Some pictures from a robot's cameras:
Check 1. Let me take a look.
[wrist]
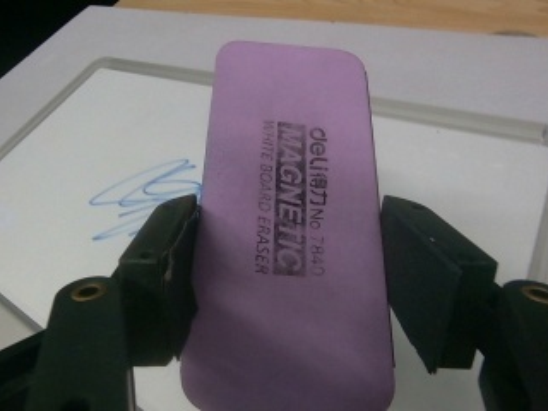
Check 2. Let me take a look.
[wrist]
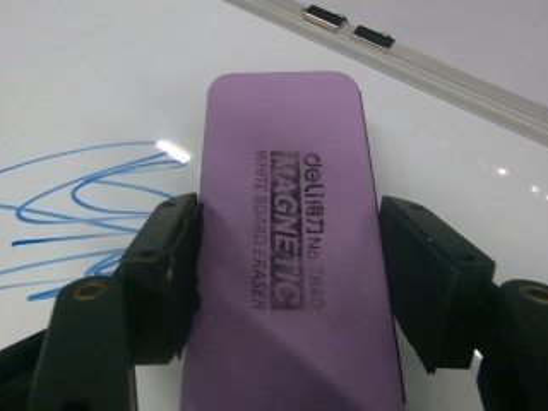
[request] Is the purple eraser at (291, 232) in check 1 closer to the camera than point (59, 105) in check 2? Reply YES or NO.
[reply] YES
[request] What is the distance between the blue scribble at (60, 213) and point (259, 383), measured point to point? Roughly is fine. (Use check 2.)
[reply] 10 cm
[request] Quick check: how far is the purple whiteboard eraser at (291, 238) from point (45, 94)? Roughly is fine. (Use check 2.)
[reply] 13 cm
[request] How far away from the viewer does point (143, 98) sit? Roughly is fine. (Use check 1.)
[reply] 35 cm
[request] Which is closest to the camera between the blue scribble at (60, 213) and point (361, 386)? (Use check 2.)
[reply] point (361, 386)
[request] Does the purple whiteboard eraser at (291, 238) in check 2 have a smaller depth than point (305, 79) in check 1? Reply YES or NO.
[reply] YES
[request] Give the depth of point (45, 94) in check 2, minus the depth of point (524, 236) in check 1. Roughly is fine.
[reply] -4 cm
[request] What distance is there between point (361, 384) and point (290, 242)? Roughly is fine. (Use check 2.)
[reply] 3 cm
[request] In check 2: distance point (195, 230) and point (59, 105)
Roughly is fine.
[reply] 11 cm
